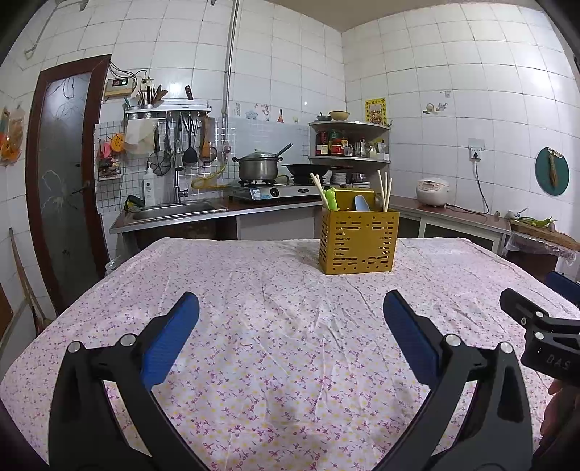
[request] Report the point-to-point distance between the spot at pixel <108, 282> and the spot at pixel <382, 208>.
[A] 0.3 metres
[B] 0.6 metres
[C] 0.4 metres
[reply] [B] 0.6 metres
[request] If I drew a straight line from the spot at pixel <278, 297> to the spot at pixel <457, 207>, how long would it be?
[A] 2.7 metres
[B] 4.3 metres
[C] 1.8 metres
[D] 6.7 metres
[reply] [C] 1.8 metres
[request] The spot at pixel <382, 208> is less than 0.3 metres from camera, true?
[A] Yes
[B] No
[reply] [B] No
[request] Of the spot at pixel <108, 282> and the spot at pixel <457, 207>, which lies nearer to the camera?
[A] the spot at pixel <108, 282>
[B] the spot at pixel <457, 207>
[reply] [A] the spot at pixel <108, 282>
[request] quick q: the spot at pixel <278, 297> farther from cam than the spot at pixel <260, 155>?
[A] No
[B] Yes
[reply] [A] No
